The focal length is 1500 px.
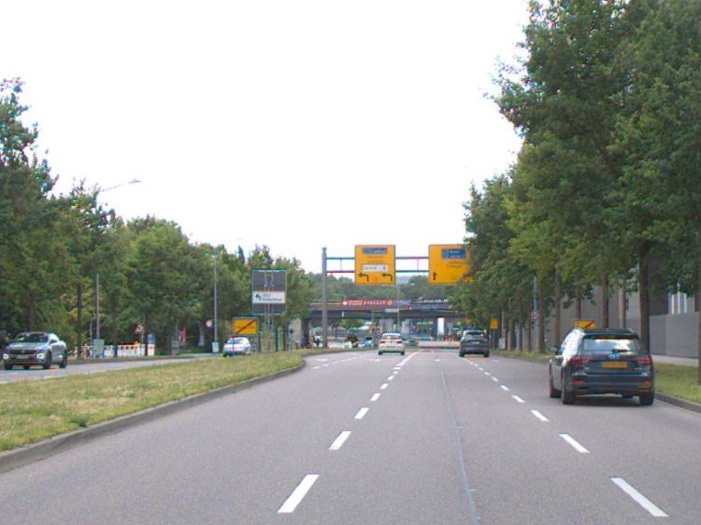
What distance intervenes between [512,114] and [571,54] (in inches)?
100

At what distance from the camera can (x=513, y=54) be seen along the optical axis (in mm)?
42157

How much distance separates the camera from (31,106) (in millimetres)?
66718

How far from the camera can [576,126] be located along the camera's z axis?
44.8 meters

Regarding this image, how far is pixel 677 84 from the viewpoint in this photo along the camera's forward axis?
112 ft

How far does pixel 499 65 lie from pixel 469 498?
105ft

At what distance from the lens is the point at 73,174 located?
256 ft

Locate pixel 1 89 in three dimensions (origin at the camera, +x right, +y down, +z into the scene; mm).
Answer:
(-14873, -7054, 65751)

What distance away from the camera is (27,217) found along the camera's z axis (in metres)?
64.1

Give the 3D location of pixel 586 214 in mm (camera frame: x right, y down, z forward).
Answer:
(6558, -1266, 41326)

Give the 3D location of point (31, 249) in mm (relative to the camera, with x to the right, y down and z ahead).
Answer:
(-15380, -557, 73885)

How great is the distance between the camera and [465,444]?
1863 cm

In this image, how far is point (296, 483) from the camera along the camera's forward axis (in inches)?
549

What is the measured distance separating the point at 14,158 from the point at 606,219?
34312 millimetres

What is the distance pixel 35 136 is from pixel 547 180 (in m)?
29.9

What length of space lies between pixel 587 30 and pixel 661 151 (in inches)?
369

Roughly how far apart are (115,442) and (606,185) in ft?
84.3

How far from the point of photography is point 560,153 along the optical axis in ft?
135
